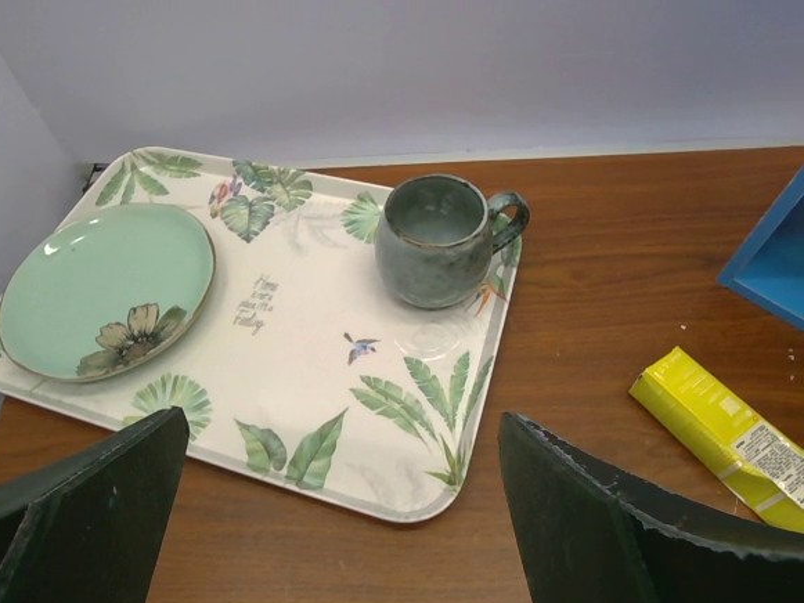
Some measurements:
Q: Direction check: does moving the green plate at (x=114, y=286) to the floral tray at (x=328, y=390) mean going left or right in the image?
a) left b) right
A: b
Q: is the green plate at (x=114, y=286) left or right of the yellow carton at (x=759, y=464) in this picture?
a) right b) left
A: b
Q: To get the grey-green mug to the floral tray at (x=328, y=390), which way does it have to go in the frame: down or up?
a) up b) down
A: b
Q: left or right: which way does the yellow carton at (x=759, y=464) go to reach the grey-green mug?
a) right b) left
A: b
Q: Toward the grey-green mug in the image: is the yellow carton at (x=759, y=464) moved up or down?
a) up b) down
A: a
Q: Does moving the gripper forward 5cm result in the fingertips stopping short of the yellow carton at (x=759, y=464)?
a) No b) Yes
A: b
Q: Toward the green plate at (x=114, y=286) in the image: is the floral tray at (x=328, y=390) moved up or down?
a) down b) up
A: b
